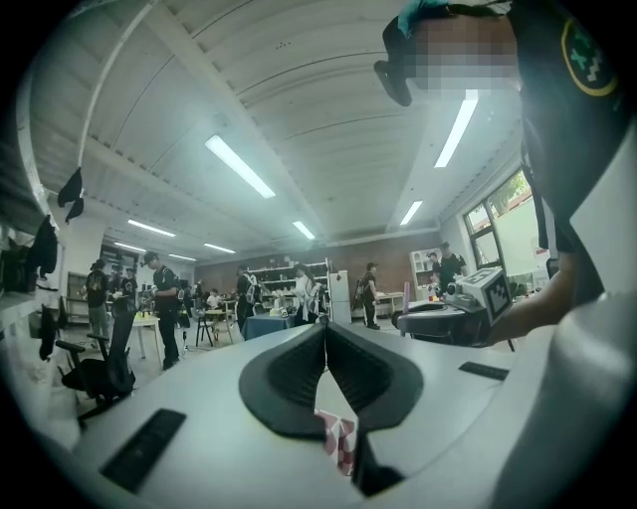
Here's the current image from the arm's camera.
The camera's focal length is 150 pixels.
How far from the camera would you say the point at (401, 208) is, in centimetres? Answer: 351.0 centimetres.
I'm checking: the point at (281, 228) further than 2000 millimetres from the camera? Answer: Yes.
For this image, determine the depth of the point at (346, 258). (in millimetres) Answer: 4761 millimetres.
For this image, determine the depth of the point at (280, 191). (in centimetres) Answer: 260.3 centimetres.
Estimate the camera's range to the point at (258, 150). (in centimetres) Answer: 148.4 centimetres.
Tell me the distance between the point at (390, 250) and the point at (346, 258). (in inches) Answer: 56.7 inches.
